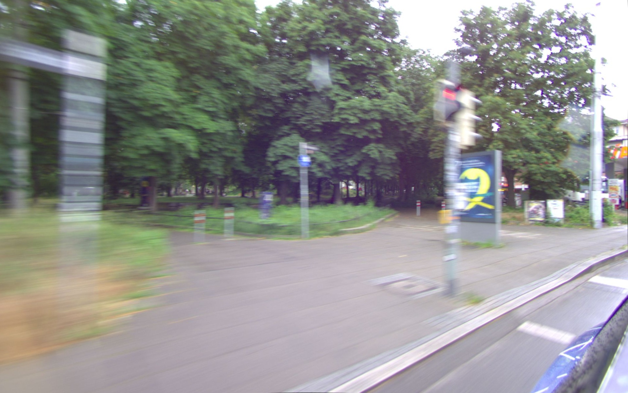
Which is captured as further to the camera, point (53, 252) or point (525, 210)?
point (525, 210)

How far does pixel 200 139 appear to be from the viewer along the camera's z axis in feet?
56.9

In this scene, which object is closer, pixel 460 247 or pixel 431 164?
pixel 460 247

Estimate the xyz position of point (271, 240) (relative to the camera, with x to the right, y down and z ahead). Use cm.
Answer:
(-120, 142, 1014)

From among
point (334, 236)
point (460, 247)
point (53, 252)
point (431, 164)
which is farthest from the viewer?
point (431, 164)

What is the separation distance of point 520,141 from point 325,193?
61.1 meters

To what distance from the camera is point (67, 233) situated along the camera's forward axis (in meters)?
5.60

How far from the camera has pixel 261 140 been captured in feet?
85.1

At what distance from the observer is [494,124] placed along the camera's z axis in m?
20.1

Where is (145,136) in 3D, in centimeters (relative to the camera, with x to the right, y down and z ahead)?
(-736, -240, 1451)

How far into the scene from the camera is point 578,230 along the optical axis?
12902mm

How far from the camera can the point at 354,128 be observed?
68.0 feet

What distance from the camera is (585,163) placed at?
17.4 meters

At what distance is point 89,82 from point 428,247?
7906 mm

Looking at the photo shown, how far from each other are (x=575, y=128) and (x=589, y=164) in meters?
2.06

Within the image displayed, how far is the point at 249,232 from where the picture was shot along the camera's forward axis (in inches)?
465

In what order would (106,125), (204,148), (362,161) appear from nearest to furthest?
(106,125), (204,148), (362,161)

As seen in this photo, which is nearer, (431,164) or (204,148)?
(204,148)

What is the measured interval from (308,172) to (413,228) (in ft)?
31.8

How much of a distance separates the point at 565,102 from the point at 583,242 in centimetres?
1205

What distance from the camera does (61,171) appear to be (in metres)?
24.2

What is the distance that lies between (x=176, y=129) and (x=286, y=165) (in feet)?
23.1

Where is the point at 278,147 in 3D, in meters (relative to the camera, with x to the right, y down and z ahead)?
(-2.01, -2.78, 20.62)
